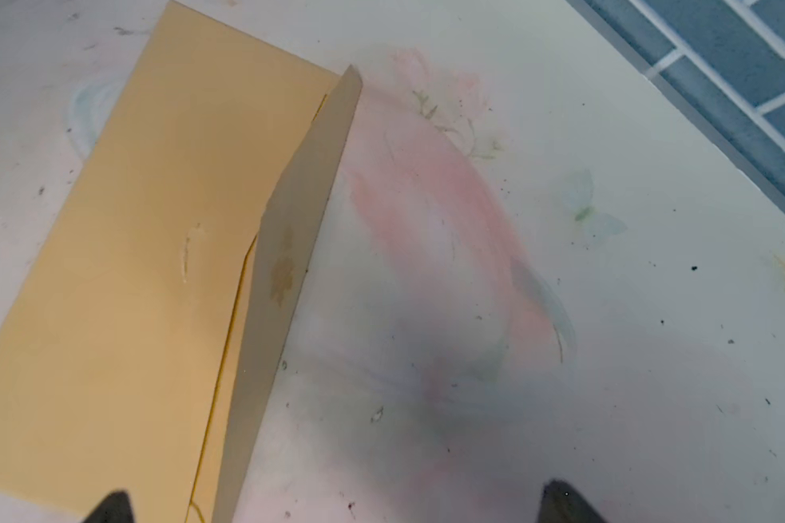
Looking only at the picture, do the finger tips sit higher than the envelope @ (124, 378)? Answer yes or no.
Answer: No.
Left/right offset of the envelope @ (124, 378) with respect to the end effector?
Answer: I'd say 8.4 cm left.
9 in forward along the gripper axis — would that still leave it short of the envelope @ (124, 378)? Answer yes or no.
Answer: No
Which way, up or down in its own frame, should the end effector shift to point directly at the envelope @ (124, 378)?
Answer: You'd move down.
